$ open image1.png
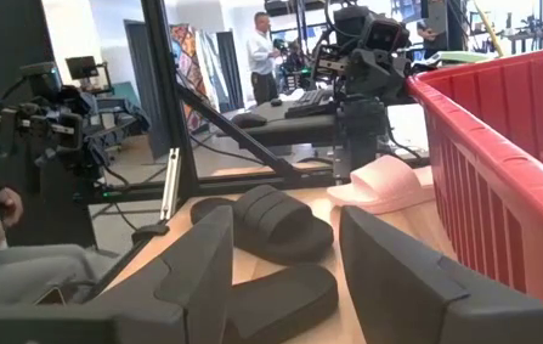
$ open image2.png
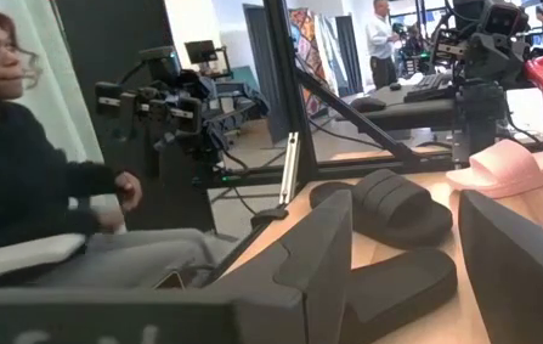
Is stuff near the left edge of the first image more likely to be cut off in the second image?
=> No
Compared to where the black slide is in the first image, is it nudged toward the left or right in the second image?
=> Right
